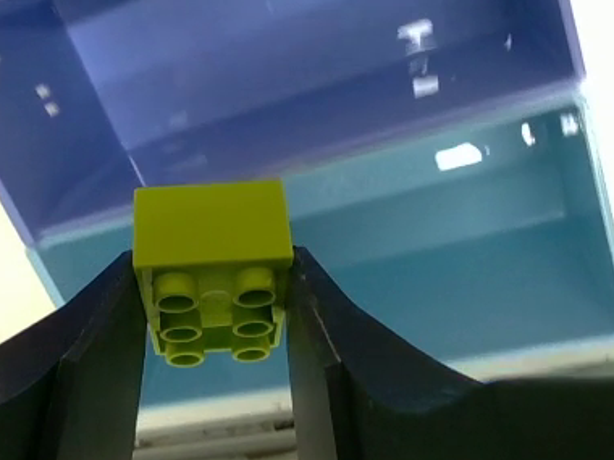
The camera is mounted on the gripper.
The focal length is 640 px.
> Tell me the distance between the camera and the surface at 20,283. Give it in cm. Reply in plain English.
Its depth is about 30.4 cm.
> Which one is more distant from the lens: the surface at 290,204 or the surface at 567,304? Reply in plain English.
My answer is the surface at 290,204.
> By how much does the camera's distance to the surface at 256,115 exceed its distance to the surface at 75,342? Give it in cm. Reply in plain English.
I'd say 15.0 cm.
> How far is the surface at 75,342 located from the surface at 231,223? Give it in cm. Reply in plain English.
I'd say 5.0 cm.
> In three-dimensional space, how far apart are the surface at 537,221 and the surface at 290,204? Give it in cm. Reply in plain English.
~9.3 cm
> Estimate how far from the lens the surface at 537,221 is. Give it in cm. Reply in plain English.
It's 24.7 cm away.
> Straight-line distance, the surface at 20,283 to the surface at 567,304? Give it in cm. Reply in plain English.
The distance is about 24.2 cm.
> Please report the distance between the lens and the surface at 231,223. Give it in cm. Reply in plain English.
Somewhere near 13.2 cm.
